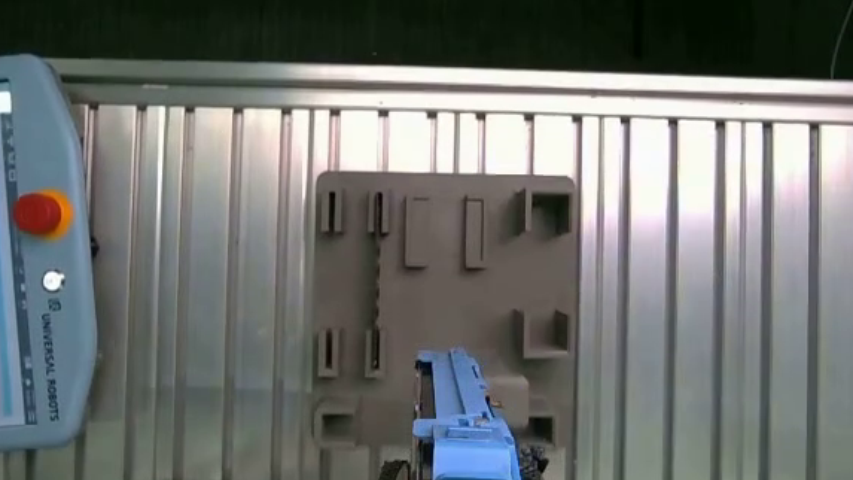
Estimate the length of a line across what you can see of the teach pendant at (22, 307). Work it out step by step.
True size ≈ 29.3 cm
Edge pixels: (22, 55), (22, 449)
Size in the image = 449 - 55 = 394 px
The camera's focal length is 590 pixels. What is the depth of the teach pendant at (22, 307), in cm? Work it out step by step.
Distance = focal length · true size / size in the image = 590 · 29.3 / 394 = 43.9 cm
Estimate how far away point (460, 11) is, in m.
1.298
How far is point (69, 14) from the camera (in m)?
1.290
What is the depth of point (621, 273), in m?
0.480
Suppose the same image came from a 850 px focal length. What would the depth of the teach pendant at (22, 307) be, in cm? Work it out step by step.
Distance = focal length · true size / size in the image = 850 · 29.3 / 394 = 63.2 cm
